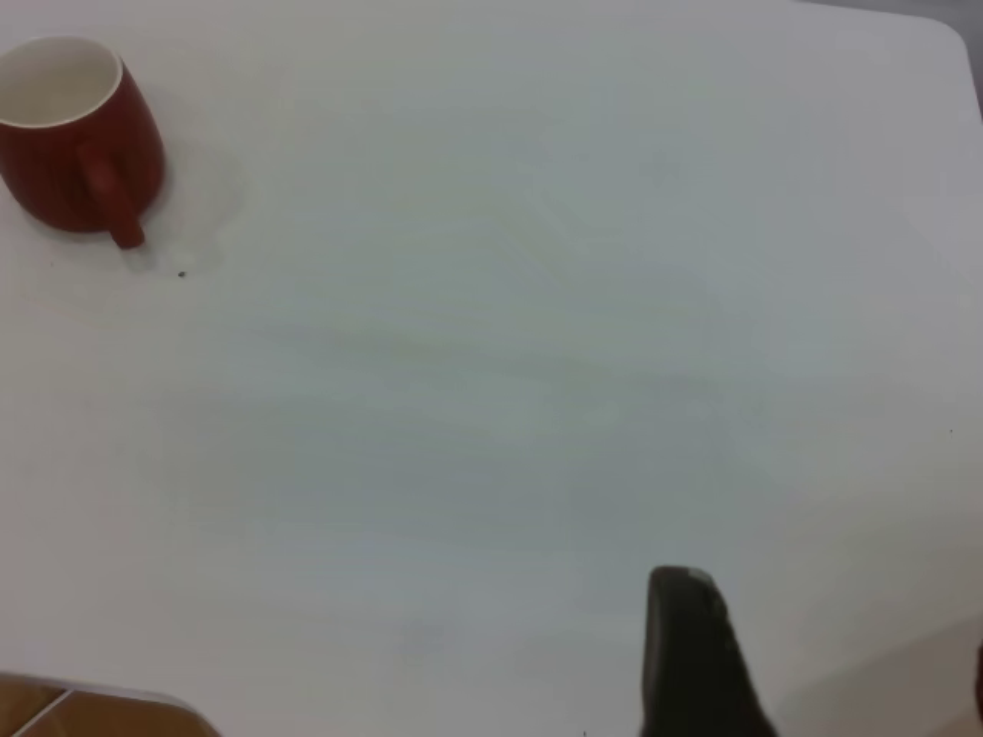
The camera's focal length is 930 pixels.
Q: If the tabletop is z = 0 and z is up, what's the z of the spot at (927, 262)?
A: It's 0 mm up.
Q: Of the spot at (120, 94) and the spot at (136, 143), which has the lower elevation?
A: It's the spot at (136, 143).
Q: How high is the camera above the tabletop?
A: It's 455 mm up.
